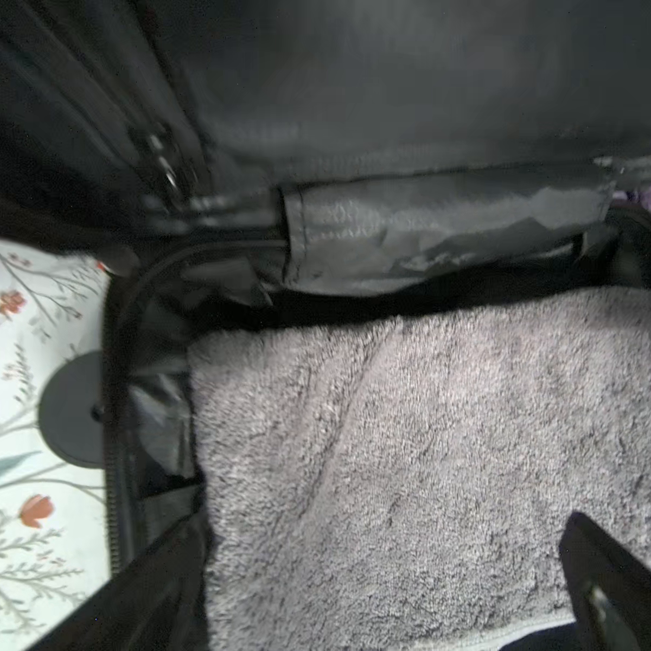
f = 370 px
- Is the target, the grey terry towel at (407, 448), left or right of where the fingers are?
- It's right for the grey terry towel at (407, 448).
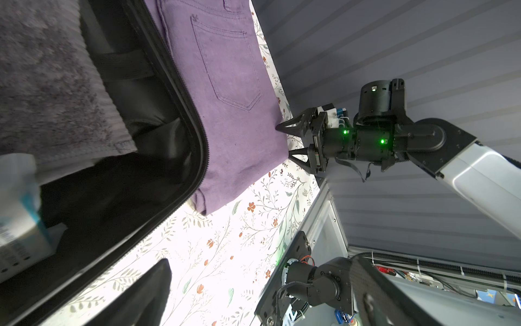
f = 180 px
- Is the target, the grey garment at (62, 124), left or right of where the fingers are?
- It's left for the grey garment at (62, 124).
